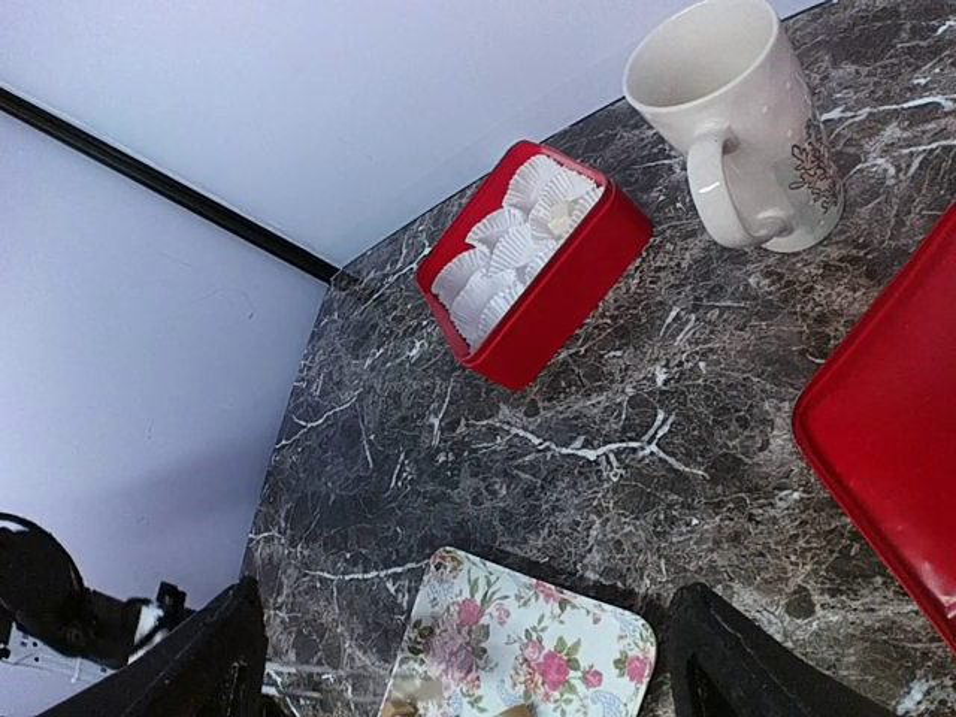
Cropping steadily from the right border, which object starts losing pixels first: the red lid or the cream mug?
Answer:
the red lid
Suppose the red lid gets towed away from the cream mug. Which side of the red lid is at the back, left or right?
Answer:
left
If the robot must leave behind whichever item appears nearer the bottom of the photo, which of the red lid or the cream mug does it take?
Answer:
the cream mug
